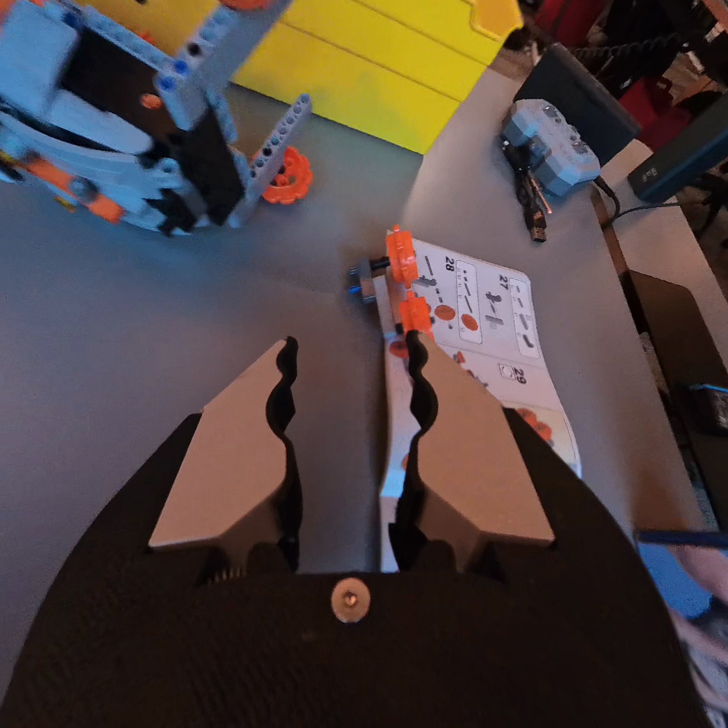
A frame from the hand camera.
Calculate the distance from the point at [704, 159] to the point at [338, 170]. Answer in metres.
0.414 meters
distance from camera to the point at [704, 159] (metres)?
0.375 meters
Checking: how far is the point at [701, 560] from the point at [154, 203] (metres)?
0.333 meters
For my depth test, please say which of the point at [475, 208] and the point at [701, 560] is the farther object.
the point at [475, 208]
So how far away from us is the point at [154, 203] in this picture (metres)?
0.146 meters
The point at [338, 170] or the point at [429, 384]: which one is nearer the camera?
the point at [429, 384]
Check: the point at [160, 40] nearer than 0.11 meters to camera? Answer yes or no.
no
